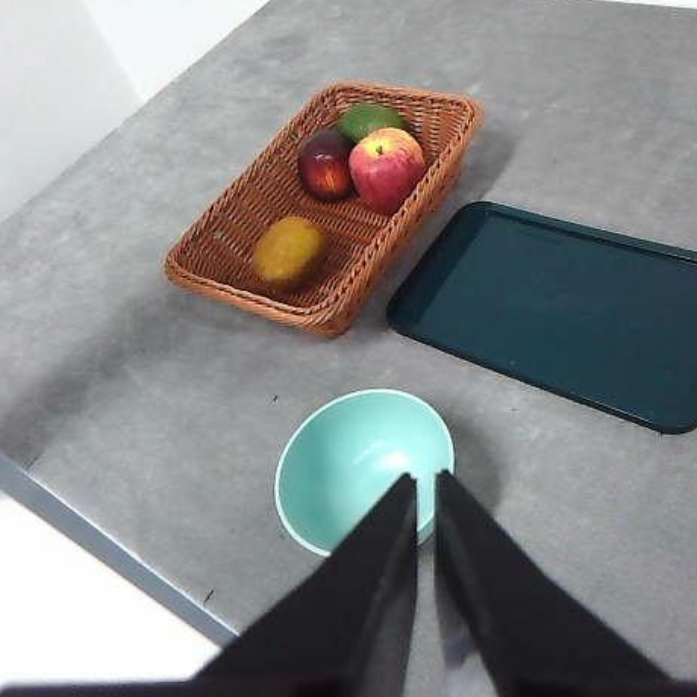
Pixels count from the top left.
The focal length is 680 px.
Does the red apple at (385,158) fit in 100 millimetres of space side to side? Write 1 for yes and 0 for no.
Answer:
1
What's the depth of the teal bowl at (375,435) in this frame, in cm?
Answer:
Around 49 centimetres.
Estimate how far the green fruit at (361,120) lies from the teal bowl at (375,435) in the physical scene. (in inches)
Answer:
Around 13 inches.
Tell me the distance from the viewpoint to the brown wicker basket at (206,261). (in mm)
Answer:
Around 630 millimetres.
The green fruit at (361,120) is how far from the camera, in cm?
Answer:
Around 67 centimetres.
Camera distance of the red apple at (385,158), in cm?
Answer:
Around 61 centimetres.
